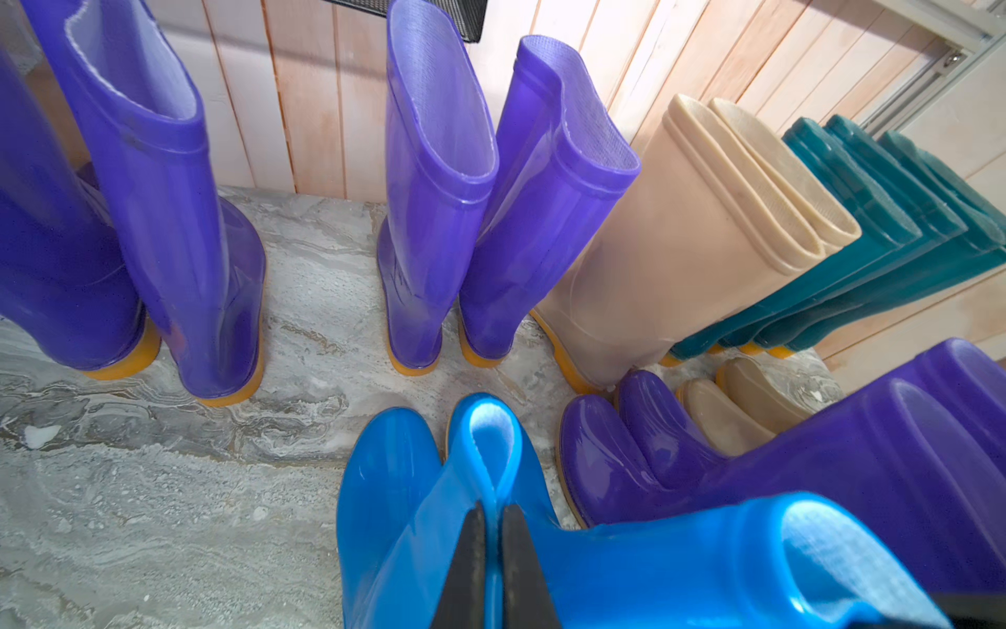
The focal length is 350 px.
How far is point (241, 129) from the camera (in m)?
0.42
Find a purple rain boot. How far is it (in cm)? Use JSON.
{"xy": [571, 166], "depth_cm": 20.1}
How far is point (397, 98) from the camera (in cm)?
18.7
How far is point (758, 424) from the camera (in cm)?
39.7
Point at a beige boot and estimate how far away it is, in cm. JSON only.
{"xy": [703, 239], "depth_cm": 25.7}
